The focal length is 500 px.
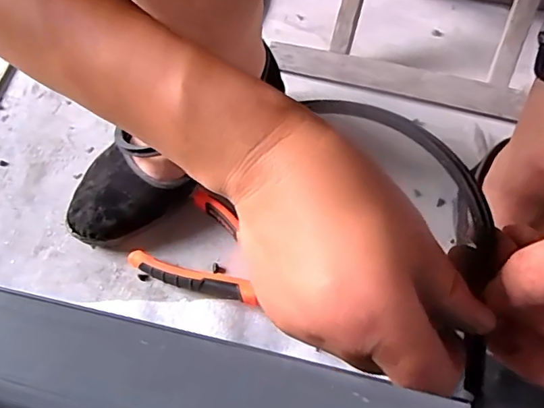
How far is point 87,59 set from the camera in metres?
0.21

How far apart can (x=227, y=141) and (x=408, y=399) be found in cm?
11.5

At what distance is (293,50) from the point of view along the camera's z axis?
0.56 meters

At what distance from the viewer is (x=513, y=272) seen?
21.5cm

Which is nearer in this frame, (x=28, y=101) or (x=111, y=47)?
(x=111, y=47)

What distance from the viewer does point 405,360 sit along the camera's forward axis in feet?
0.62

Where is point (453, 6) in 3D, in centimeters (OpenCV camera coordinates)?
(22.7, -24.8, 65.8)

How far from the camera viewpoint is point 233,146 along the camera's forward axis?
203mm

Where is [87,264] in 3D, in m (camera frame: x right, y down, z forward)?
(-0.162, 0.053, 0.427)

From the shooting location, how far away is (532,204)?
1.078ft

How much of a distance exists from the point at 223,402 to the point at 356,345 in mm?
57

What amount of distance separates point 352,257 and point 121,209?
11.12 inches

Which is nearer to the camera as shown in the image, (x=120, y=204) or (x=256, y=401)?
(x=256, y=401)

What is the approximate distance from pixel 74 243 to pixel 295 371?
0.33m

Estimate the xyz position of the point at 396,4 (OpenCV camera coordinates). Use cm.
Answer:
(15.6, -25.2, 65.6)

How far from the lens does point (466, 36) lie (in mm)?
618

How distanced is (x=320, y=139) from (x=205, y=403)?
10.7 cm

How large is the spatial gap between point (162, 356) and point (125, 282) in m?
0.26

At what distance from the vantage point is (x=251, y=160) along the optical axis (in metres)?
0.20

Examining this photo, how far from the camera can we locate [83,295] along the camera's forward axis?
0.41 m

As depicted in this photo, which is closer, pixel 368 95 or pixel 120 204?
pixel 120 204

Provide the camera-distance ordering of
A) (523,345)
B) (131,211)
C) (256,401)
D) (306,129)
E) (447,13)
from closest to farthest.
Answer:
(256,401), (306,129), (523,345), (131,211), (447,13)

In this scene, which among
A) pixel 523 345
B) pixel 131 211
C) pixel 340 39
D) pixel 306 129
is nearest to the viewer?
pixel 306 129
